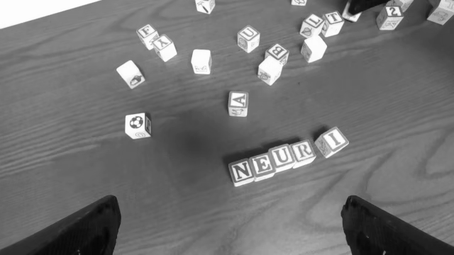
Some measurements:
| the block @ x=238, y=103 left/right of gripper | Right |
